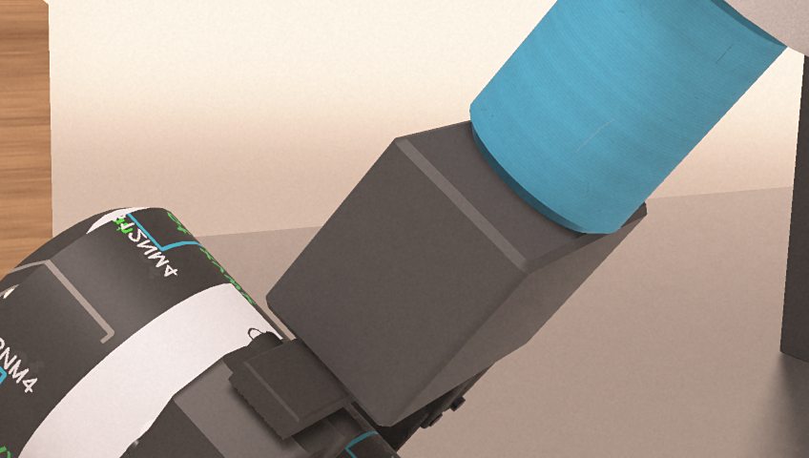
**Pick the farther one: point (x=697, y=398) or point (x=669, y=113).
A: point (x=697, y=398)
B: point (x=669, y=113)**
A

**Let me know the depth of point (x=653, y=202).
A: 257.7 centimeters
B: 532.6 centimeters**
B

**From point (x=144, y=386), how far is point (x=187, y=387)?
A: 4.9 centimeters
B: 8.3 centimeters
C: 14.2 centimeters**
A

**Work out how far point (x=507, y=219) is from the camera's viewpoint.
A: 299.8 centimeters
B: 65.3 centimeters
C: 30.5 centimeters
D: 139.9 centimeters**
C

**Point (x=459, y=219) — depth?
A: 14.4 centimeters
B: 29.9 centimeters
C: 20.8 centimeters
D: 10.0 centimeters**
B

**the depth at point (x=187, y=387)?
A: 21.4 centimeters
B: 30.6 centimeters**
B

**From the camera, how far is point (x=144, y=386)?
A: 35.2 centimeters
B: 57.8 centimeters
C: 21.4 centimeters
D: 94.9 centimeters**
A

